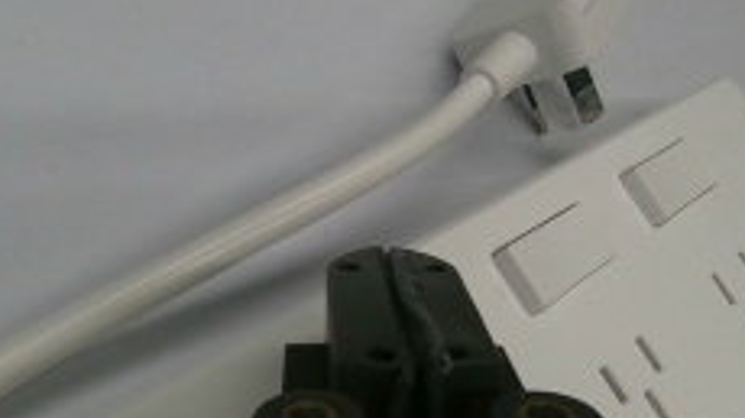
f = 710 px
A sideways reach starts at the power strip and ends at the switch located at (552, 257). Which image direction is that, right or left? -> Left.
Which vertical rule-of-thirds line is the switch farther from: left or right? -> Left.
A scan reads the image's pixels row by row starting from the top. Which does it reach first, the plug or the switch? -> The plug.
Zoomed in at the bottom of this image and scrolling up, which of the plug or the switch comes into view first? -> The switch.
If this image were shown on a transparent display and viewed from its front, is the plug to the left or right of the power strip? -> Left.
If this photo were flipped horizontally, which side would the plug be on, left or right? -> Left.
